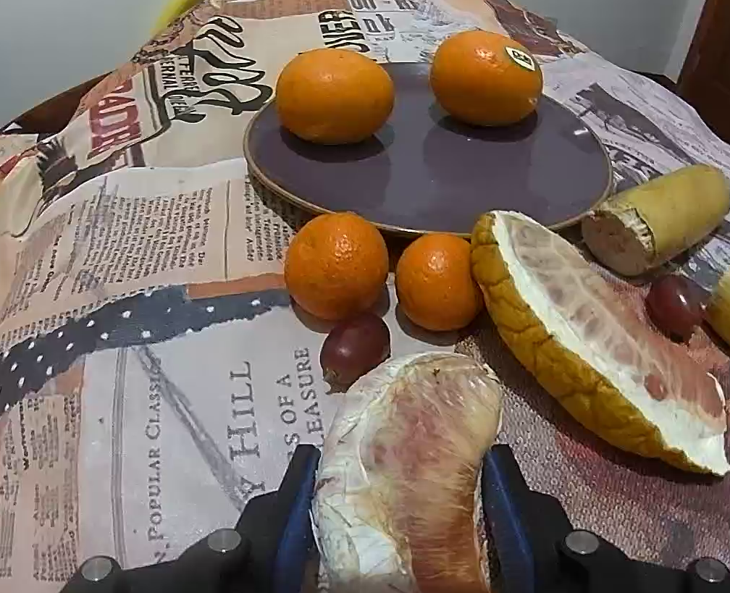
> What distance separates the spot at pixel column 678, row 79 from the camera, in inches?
It's 66.1 inches away.
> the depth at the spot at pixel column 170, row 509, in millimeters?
I'd estimate 107 millimeters.
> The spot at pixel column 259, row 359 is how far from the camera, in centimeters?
Estimated at 14.3 centimeters.
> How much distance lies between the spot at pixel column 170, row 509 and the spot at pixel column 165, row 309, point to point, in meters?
0.073 meters
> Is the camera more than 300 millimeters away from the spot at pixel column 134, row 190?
no
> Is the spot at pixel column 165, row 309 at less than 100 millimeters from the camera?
no
